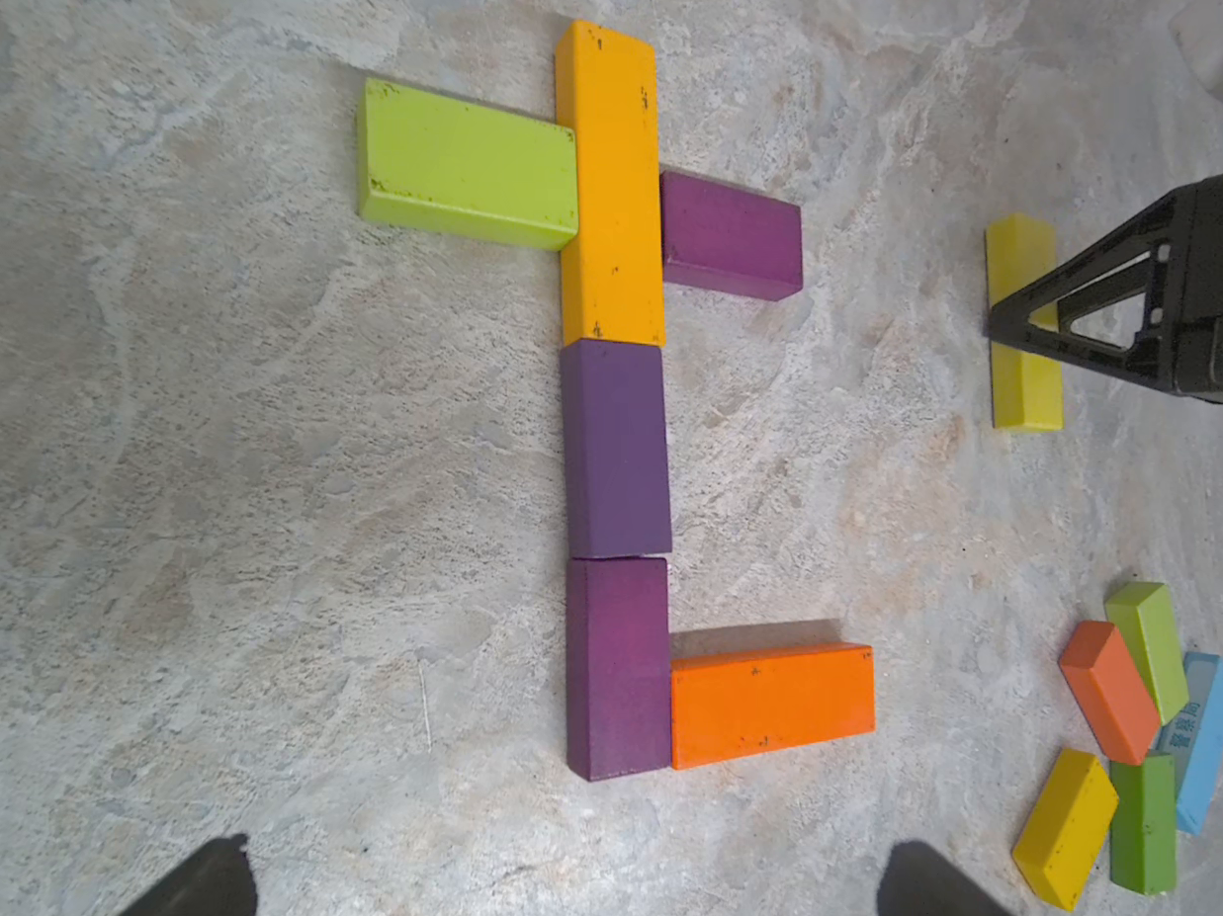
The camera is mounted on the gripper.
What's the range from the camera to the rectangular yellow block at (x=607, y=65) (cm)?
19.9

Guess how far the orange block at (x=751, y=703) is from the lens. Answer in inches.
8.3

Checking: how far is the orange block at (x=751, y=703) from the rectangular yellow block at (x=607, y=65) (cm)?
18.9

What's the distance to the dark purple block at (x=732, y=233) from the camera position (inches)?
8.6

